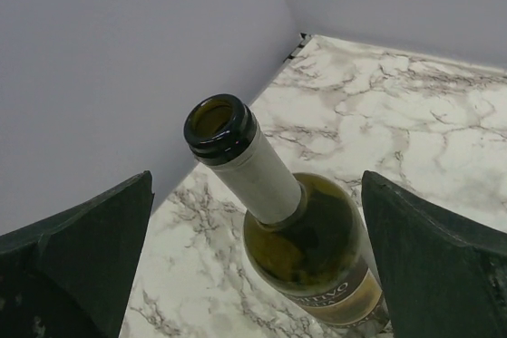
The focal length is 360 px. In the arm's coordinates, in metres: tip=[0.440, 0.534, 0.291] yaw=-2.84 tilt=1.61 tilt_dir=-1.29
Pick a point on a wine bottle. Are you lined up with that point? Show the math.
Wine bottle: at (307, 246)
Going straight down, the gripper lands at: (255, 182)
Offset right in the picture ≈ 0.004 m
Offset up in the picture ≈ -0.002 m
Picture right, in the arm's axes = (cos(yaw), sin(yaw)) = (cos(-2.84), sin(-2.84)) = (-0.955, -0.297)
Picture up, in the arm's axes = (-sin(yaw), cos(yaw)) = (0.297, -0.955)
Move = offset right × picture right + offset up × picture up = 0.004 × (-0.955, -0.297) + (-0.002) × (0.297, -0.955) = (-0.004, 0.001) m
New position = tip + move = (0.440, 0.534) + (-0.004, 0.001) = (0.436, 0.535) m
Length of the move = √((-0.004)² + 0.001²) = 0.004 m
Lined up (within 0.02 m)? 0.004 < 0.02, so yes
